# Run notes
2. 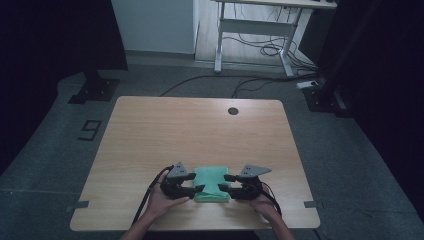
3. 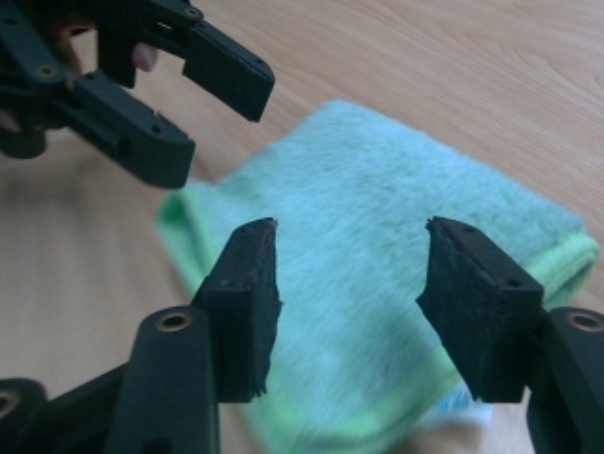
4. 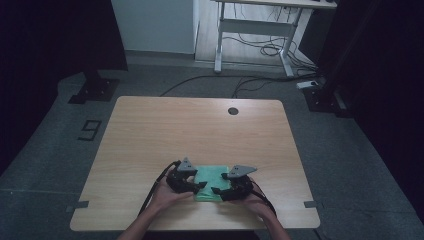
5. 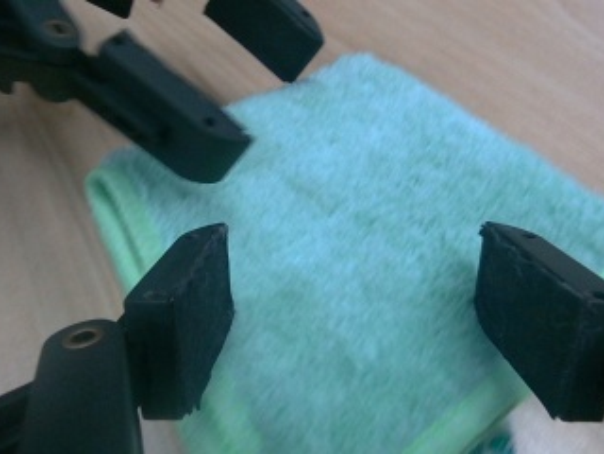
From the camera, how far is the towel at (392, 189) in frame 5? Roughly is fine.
approximately 0.11 metres
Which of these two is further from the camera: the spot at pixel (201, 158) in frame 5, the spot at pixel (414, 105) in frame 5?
the spot at pixel (414, 105) in frame 5
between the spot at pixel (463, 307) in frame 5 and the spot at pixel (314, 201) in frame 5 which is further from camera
the spot at pixel (314, 201) in frame 5
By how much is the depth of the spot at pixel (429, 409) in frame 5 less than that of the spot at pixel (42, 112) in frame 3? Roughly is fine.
0.05 metres
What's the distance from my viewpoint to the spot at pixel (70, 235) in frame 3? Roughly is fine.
approximately 0.22 metres
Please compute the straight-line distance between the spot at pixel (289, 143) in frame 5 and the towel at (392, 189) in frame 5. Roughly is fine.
approximately 0.04 metres
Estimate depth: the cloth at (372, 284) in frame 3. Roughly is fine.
approximately 0.13 metres
